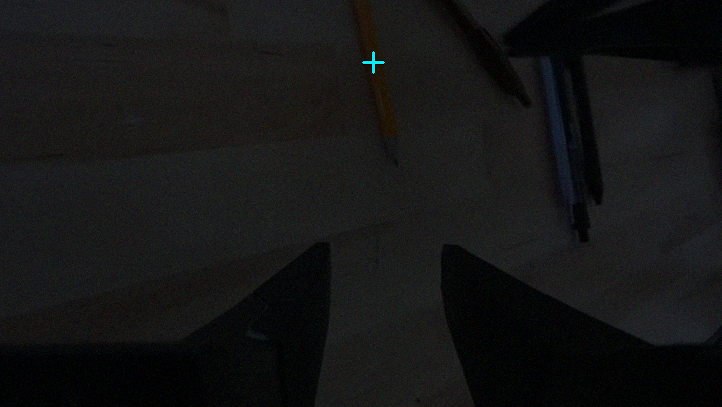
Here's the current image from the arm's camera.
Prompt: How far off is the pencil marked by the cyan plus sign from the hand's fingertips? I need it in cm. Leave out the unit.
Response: 12.3

